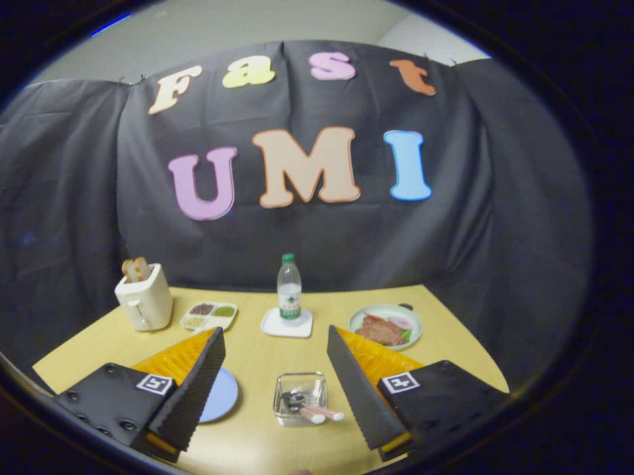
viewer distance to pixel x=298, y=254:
30.7in
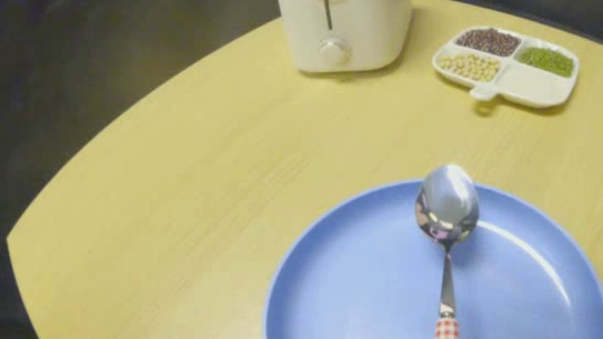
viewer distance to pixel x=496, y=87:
12.6in
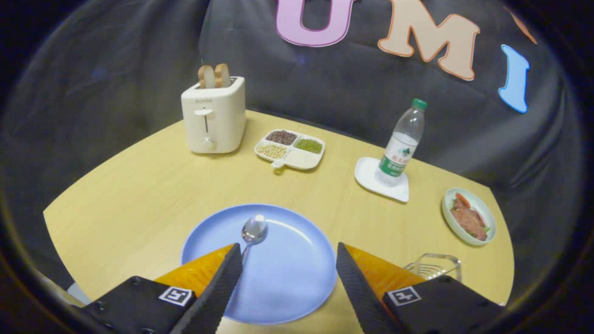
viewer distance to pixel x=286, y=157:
18.0in
